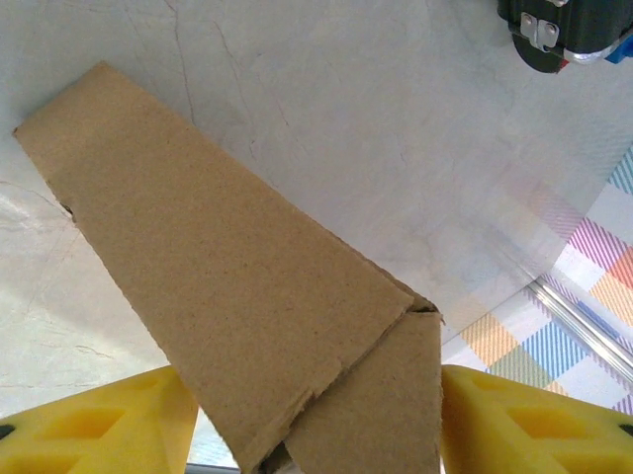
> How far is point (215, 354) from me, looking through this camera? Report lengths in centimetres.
7.3 centimetres
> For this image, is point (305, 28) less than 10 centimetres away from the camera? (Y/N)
N
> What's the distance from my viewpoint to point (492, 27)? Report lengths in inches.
8.8 inches
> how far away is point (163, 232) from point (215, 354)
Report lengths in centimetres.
3.3 centimetres
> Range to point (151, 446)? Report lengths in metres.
0.069 metres
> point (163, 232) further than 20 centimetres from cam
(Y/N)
N
